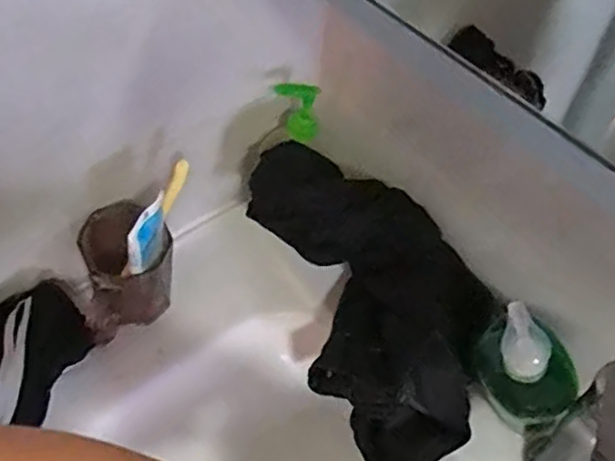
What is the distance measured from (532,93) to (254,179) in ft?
1.366

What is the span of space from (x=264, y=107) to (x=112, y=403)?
0.313 metres

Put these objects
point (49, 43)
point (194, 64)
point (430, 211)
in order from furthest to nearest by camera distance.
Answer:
point (430, 211) → point (194, 64) → point (49, 43)

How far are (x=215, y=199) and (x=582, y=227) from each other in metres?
0.355

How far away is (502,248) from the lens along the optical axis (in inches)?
22.09

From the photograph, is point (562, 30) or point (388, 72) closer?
point (388, 72)

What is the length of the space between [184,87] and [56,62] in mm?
117

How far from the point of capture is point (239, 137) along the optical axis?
2.132 feet

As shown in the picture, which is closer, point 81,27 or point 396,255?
point 81,27

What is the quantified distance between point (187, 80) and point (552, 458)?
1.313ft

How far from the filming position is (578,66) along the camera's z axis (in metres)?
1.087

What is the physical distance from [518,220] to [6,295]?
440mm

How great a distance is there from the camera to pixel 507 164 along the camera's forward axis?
534mm

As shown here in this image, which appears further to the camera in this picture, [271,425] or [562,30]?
[562,30]

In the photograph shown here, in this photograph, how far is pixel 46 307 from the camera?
0.541 metres

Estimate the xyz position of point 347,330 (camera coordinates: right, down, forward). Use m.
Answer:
(0.036, 0.089, 0.585)

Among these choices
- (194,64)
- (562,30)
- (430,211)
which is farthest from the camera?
(562,30)

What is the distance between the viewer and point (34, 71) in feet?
1.491

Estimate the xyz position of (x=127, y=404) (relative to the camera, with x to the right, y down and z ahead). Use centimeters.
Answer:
(-16.4, 15.8, 58.7)

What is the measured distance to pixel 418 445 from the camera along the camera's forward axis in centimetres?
55.5

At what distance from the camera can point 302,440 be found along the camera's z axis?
639 millimetres

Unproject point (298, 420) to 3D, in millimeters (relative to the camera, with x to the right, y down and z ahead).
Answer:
(-9, 187, 641)

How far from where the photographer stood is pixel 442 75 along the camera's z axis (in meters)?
0.532
